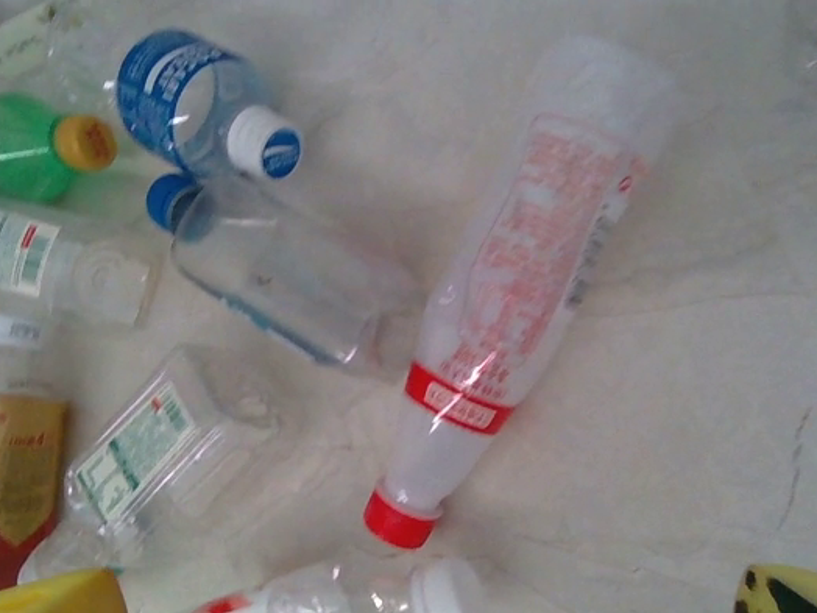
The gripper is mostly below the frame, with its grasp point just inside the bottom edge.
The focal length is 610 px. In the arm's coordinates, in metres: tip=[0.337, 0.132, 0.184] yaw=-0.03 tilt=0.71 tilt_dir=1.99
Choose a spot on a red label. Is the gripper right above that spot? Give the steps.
Red label: at (431, 390)
Going straight down, the gripper lands at: (575, 519)
Offset right in the image ≈ -0.046 m
Offset up in the image ≈ 0.051 m
Image right, in the arm's axes = (cos(yaw), sin(yaw)) = (cos(-0.03), sin(-0.03)) = (1.000, -0.030)
Image up, in the arm's axes = (-sin(yaw), cos(yaw)) = (0.030, 1.000)
Move = offset right * image right + offset up * image up = -0.046 * (1.000, -0.030) + 0.051 * (0.030, 1.000) = (-0.044, 0.052) m
Goal = tip + move = (0.337, 0.132) + (-0.044, 0.052) = (0.293, 0.184) m
Length of the move = sqrt((-0.044)^2 + 0.052^2) = 0.068 m
Lined up (within 0.02 m)? 0.068 >= 0.02, so no
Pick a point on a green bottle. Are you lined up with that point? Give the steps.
Green bottle: at (5, 144)
Going straight down, the gripper lands at: (575, 519)
Offset right in the image ≈ -0.299 m
Offset up in the image ≈ 0.206 m
Image right, in the arm's axes = (cos(yaw), sin(yaw)) = (cos(-0.03), sin(-0.03)) = (1.000, -0.030)
Image up, in the arm's axes = (-sin(yaw), cos(yaw)) = (0.030, 1.000)
Move = offset right * image right + offset up * image up = -0.299 * (1.000, -0.030) + 0.206 * (0.030, 1.000) = (-0.293, 0.215) m
Goal = tip + move = (0.337, 0.132) + (-0.293, 0.215) = (0.044, 0.347) m
Length of the move = sqrt((-0.293)^2 + 0.215^2) = 0.363 m
Lined up (within 0.02 m)? 0.363 >= 0.02, so no
